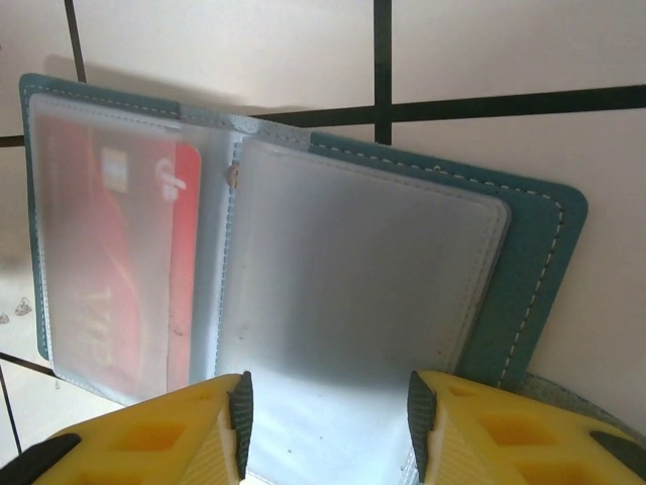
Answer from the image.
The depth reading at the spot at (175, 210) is 104 millimeters.
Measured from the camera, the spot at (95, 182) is 115 millimeters away.
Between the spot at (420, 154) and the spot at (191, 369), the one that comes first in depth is the spot at (420, 154).
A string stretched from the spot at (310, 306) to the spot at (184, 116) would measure 59 millimeters.
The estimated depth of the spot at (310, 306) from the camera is 95 millimeters.
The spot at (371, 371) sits 93 millimeters from the camera.
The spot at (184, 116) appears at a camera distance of 103 millimeters.
